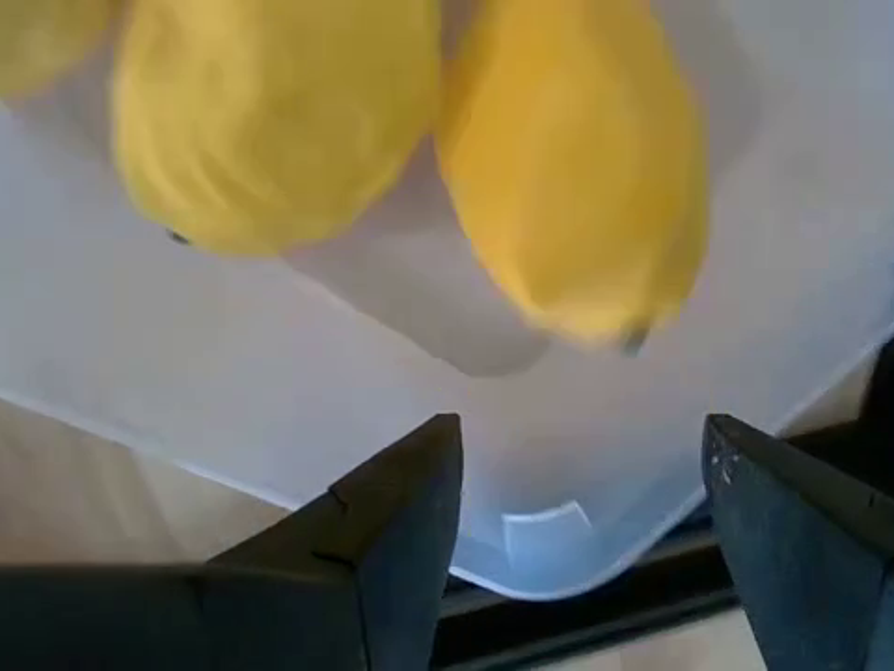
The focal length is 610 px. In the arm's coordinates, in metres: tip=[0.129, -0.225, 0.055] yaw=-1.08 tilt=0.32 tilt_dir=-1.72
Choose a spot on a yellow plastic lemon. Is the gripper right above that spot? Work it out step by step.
Yellow plastic lemon: pixel (276, 92)
Where the gripper would land: (508, 288)
Gap right in the picture ≈ -0.043 m
Gap up in the picture ≈ 0.059 m
Picture right, in the arm's axes = (cos(yaw), sin(yaw)) = (cos(-1.08), sin(-1.08)) = (0.471, -0.882)
Picture up, in the arm's axes = (-sin(yaw), cos(yaw)) = (0.882, 0.471)
Move = gap right × picture right + gap up × picture up = -0.043 × (0.471, -0.882) + 0.059 × (0.882, 0.471) = (0.032, 0.066) m
Target = tip + move = (0.129, -0.225) + (0.032, 0.066) = (0.161, -0.159) m
Distance to move = √(0.032² + 0.066²) = 0.073 m
Lined up (within 0.02 m)? 0.073 ≥ 0.02, so no
